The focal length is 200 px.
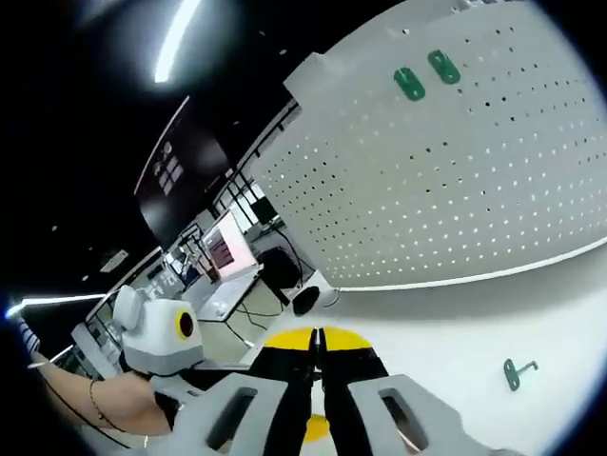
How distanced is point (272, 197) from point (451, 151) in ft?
1.200

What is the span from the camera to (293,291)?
8.010 ft

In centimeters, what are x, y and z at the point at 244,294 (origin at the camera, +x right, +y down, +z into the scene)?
(-19.4, 21.3, 60.4)

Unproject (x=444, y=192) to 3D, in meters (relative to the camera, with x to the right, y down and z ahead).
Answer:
(0.187, -0.048, 0.217)

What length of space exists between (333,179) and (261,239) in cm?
262.1

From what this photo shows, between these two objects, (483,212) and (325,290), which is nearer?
(483,212)

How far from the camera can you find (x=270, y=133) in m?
3.964

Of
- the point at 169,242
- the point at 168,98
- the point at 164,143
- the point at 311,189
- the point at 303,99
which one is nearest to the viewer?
the point at 311,189

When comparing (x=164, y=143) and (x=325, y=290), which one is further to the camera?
(x=164, y=143)

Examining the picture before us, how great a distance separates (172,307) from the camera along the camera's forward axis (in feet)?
0.439

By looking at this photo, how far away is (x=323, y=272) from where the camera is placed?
1.636ft

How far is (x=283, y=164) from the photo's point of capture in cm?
37.0

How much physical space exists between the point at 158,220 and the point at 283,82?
3035 mm

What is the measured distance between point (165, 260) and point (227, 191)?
277.2 centimetres

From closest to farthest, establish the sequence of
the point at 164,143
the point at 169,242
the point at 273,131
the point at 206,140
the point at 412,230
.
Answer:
the point at 412,230, the point at 206,140, the point at 164,143, the point at 169,242, the point at 273,131

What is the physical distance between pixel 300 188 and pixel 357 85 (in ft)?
0.722

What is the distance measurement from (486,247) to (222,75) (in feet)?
9.863

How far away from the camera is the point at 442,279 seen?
28.5cm

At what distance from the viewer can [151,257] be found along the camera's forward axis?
170.64 inches

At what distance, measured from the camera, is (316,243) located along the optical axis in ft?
1.468

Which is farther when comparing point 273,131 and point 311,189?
point 273,131

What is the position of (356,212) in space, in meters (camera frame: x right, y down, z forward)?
(0.089, -0.026, 0.332)

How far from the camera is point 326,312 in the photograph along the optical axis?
451 mm
